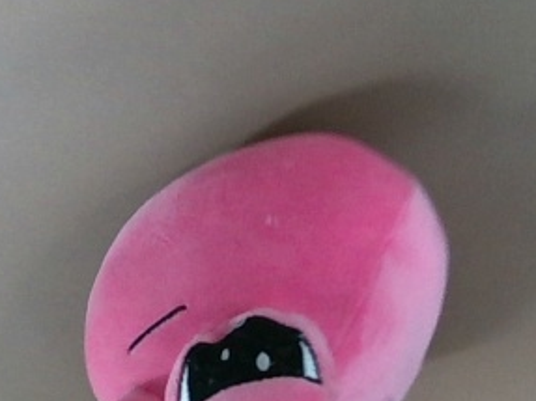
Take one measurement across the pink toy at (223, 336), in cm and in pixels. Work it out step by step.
Actual size ≈ 16.8 cm
Endpoints: (96, 392), (446, 240)
Size in the image = √((446 − 96)² + (392 − 240)²) = 382 px
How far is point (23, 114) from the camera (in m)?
0.40
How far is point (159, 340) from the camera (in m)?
0.29
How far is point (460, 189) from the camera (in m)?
0.36
